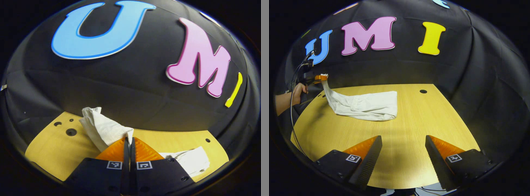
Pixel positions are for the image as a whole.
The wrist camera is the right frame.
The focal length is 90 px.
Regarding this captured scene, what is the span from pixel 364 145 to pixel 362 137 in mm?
261

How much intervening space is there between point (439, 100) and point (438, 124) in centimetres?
22.1

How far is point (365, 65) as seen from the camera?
0.57 metres

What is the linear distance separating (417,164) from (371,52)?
0.72m

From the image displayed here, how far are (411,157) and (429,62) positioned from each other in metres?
0.66

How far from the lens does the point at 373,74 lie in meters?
0.63

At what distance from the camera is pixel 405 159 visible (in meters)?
0.24

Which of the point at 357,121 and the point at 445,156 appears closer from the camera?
the point at 445,156

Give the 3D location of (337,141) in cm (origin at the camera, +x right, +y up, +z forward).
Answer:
(-28.1, -21.7, 27.5)

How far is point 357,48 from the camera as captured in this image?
452mm

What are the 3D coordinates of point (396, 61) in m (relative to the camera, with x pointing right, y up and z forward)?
(-0.021, 0.293, 0.569)

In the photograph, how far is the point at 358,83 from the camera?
68.0 cm

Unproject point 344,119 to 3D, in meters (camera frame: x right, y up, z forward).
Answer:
(-0.300, -0.130, 0.394)

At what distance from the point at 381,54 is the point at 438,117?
563 millimetres

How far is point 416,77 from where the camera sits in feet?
2.23

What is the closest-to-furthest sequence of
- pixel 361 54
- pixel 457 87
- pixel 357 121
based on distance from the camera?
pixel 357 121 → pixel 361 54 → pixel 457 87

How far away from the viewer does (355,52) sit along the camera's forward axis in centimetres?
47.6

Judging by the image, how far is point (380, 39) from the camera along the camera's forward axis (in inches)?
16.97

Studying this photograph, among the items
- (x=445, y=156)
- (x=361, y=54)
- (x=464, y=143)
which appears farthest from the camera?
(x=361, y=54)

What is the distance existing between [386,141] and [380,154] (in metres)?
0.07

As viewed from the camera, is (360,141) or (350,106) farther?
(350,106)

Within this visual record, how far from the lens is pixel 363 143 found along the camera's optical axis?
11.0 cm

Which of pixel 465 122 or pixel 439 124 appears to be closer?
pixel 439 124
